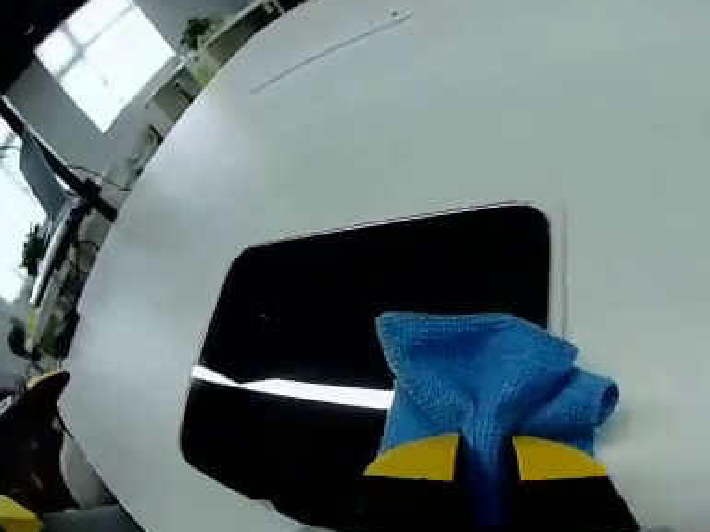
### What's the camera depth reading for the point at (177, 423)?
The depth is 25.1 centimetres.

### Which is closest to the camera between the point at (544, 188) and the cloth at (488, 388)?
The cloth at (488, 388) is closest.

### Tell me how far into the scene the point at (392, 336) sits, measured from the camera.
Its depth is about 12.9 centimetres.

### Which of these is closer to the viewer: the point at (460, 154) or the point at (505, 462)?
The point at (505, 462) sits closer.

### How far from the camera would you say the point at (362, 50) is?
Looks like 41.6 centimetres.

